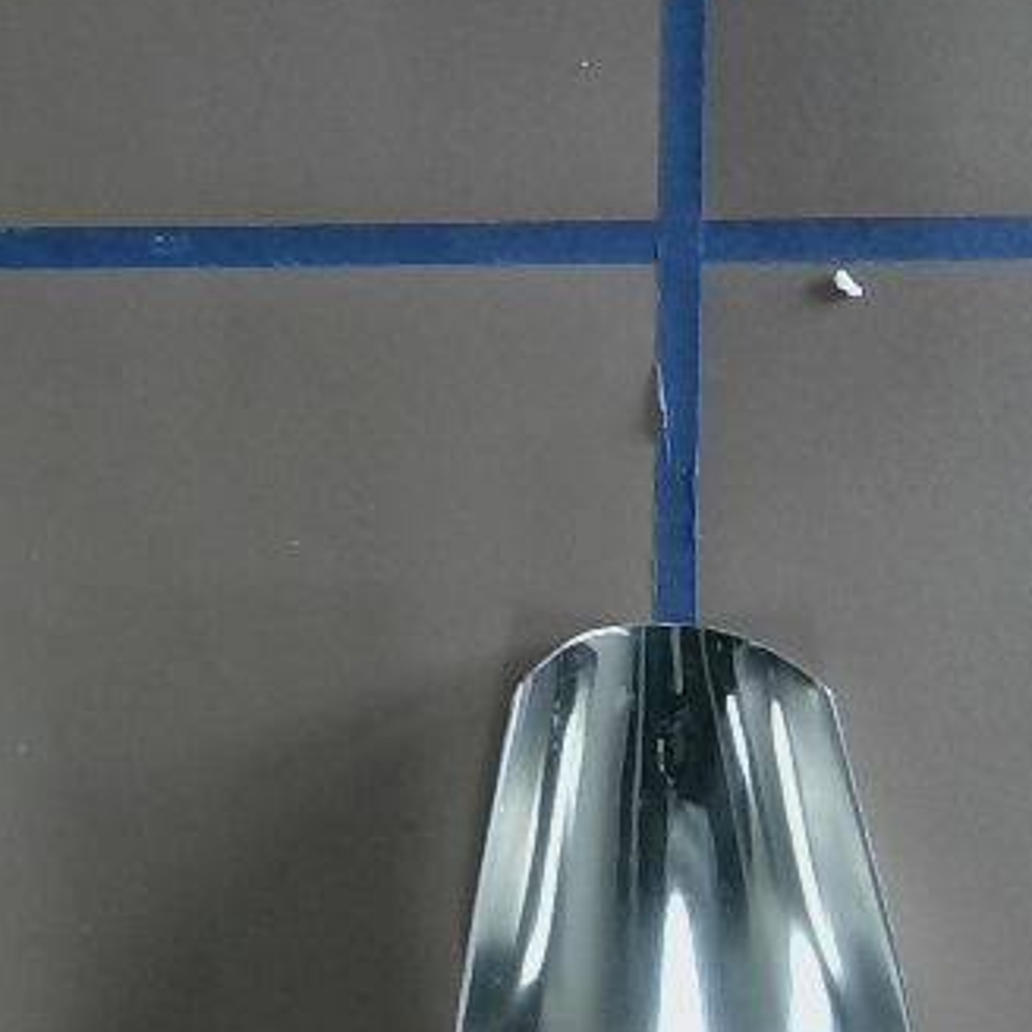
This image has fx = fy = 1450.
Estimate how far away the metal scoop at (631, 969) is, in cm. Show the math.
Actual size ≈ 9.4 cm
Endpoints: (467, 969), (898, 969)
Apparent size = 898 − 467 = 431 px
Depth = focal length × actual size / apparent size = 1450 × 9.4 / 431 = 31.6 cm
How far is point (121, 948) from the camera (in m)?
0.35
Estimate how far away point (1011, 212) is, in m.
0.34
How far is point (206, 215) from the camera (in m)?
0.35
